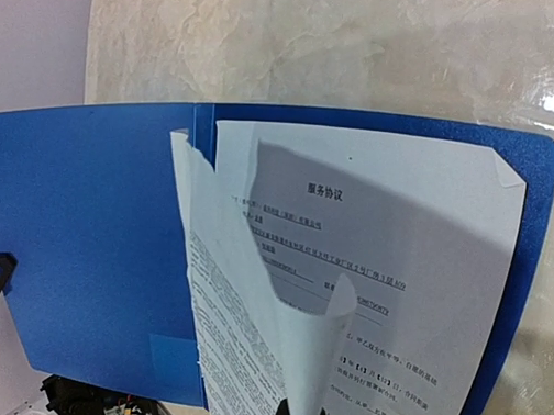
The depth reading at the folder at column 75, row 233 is 32 centimetres.
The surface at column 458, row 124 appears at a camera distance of 14 centimetres.
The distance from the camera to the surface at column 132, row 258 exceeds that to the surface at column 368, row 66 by 15 centimetres.
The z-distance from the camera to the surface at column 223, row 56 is 27 centimetres.
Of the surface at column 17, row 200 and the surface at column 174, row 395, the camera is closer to the surface at column 17, row 200.
